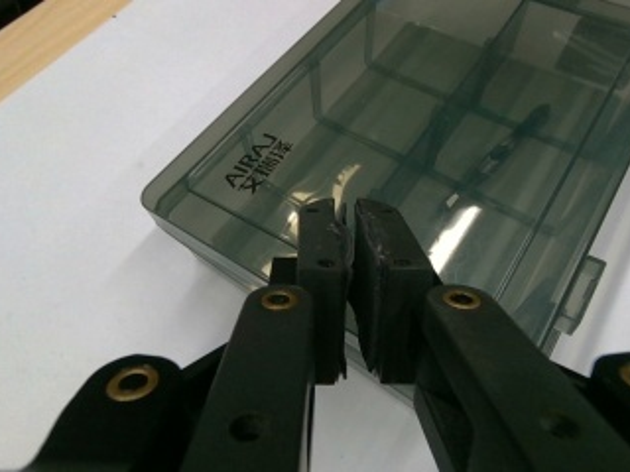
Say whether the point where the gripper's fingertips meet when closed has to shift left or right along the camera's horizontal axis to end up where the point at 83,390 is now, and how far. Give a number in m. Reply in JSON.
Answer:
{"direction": "left", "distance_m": 0.043}

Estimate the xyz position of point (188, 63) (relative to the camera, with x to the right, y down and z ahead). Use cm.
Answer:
(-7.6, -10.3, 25.4)

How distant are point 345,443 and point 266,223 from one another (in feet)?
0.316

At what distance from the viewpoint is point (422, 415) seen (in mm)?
82

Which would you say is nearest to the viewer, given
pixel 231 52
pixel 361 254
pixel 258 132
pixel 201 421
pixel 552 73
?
pixel 201 421

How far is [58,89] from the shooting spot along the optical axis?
25.2 cm

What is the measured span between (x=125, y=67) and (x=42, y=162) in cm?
7.6

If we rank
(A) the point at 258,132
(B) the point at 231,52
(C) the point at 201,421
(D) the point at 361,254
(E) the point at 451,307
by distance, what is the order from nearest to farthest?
1. (C) the point at 201,421
2. (E) the point at 451,307
3. (D) the point at 361,254
4. (A) the point at 258,132
5. (B) the point at 231,52

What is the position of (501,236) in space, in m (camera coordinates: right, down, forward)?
(0.080, 0.000, 0.184)

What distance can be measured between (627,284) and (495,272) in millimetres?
52

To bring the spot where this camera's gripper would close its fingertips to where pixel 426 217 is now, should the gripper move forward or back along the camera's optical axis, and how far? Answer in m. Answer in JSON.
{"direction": "forward", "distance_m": 0.079}

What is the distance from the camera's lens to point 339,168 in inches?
8.15

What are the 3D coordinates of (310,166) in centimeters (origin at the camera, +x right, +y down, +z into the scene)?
(-0.2, -3.4, 20.8)

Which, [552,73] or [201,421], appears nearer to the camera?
[201,421]

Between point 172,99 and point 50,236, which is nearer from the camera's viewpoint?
point 50,236

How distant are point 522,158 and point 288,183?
11.2 cm

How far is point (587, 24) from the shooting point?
20.1 cm

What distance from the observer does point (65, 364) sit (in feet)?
0.565

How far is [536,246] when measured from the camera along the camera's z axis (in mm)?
180

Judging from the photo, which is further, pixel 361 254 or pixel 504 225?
pixel 504 225

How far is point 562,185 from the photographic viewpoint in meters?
0.194

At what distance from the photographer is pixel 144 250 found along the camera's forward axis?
0.195 meters

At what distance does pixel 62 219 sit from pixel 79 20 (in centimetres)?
19.7

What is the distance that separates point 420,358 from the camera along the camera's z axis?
0.084 m

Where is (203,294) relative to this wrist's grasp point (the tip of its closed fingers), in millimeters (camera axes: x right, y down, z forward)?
(-58, 23, 71)

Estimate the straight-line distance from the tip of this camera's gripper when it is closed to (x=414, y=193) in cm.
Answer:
9.4

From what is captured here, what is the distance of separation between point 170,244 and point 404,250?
135 mm
